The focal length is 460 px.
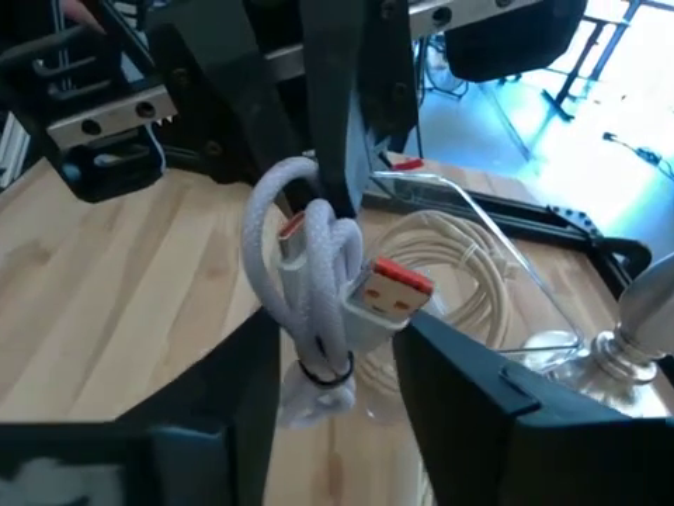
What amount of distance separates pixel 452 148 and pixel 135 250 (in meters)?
2.806

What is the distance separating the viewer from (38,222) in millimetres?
446

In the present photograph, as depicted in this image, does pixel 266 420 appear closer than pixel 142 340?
Yes

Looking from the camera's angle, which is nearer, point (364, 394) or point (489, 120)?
point (364, 394)

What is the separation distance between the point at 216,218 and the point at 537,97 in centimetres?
453.2

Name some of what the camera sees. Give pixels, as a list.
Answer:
- white braided USB cable [313,281]
- dark tie [326,383]

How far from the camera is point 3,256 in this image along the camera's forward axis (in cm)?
40.2

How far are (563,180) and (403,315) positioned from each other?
3.265 meters

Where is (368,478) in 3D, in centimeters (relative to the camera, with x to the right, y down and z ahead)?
(2.2, 16.1, 32.8)

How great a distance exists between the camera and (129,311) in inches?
15.33

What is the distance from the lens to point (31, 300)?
373 mm

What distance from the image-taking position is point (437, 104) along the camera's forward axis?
362.2 cm

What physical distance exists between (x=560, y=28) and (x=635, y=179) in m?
3.721

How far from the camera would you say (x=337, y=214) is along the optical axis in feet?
0.309

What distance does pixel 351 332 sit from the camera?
0.311 ft

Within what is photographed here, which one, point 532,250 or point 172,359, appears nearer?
point 172,359

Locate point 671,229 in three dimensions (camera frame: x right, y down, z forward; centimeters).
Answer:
(192.5, -13.4, 276.0)

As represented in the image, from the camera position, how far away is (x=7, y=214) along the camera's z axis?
44.5 cm
